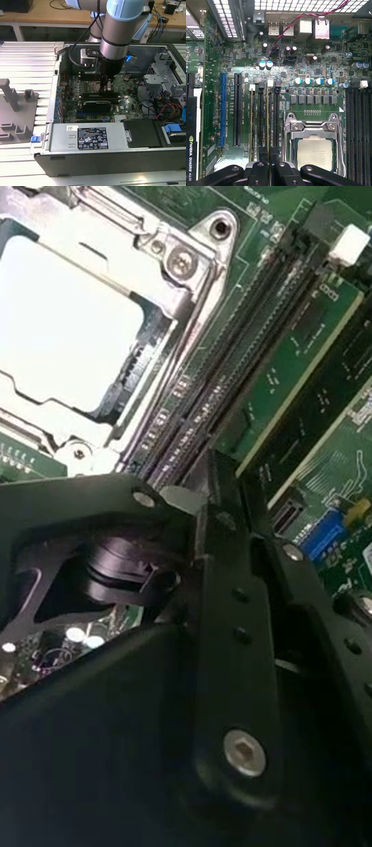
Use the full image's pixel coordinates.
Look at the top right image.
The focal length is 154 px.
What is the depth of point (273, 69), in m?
0.200
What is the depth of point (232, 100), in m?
0.196
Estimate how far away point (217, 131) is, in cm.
16.9
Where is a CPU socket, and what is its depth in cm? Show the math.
Position in the image: (314, 152)
Edges: (282, 143), (341, 144)
Size in pixels = √((341 − 282)² + (144 − 143)²) = 59 px
Actual size ≈ 7.4 cm
Depth = focal length × actual size ÷ size in pixels = 154 × 7.4 ÷ 59 = 19.3 cm
